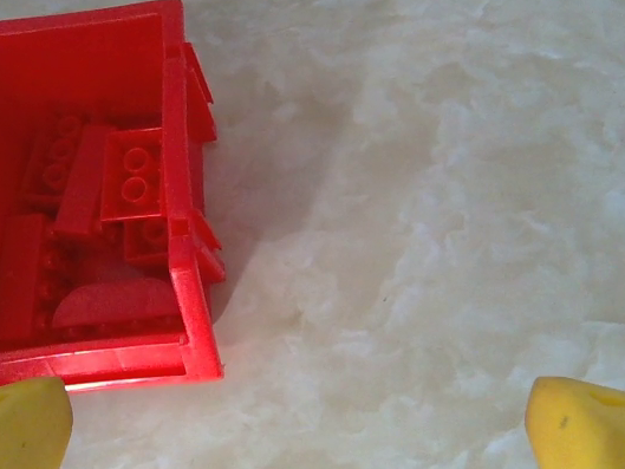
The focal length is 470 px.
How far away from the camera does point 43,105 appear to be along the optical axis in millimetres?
259

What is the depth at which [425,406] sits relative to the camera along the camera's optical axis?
9.18 inches

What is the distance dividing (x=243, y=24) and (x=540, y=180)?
0.218 meters

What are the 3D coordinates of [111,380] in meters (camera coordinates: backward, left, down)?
(-0.208, 0.091, 0.066)

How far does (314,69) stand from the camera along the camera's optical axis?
0.996 feet

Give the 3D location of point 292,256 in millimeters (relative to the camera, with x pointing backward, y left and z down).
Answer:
(-261, 11, 12)

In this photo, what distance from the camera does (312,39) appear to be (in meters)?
0.311

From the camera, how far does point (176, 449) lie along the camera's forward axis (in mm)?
229

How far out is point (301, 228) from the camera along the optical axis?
0.266 metres

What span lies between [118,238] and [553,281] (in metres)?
0.236

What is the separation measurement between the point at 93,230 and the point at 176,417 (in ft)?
0.342

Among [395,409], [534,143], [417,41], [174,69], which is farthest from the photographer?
[417,41]

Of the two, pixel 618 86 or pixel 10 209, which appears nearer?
pixel 10 209

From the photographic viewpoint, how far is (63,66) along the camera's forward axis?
241mm

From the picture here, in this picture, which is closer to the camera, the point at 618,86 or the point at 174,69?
the point at 174,69

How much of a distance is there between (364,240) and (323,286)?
1.39 inches

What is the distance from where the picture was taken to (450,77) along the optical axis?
299 mm

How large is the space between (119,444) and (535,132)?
11.44 inches

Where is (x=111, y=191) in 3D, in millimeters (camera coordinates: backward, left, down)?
(-226, 99, -21)

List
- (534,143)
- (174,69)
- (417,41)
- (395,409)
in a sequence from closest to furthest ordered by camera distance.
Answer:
(174,69)
(395,409)
(534,143)
(417,41)

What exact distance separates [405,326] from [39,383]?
0.632 feet

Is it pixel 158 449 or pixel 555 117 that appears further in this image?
pixel 555 117

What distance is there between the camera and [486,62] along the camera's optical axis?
302mm
